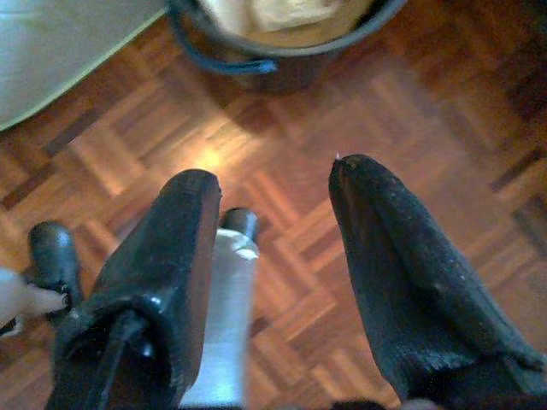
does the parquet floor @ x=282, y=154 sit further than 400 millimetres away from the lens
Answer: Yes.
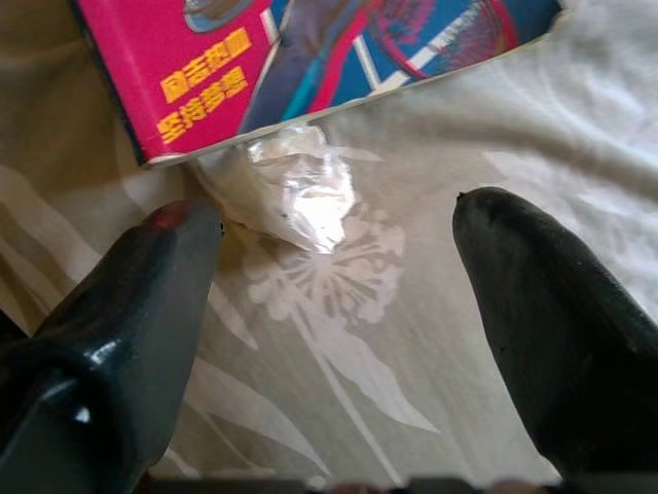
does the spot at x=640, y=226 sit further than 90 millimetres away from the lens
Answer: Yes.
